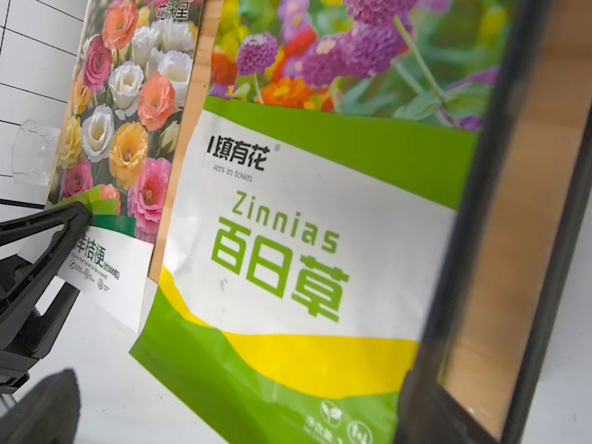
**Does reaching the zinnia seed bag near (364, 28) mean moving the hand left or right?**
right

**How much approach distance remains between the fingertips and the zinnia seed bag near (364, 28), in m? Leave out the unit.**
0.080

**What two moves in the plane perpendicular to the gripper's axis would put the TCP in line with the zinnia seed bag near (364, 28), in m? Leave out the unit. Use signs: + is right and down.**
[0.042, -0.068]

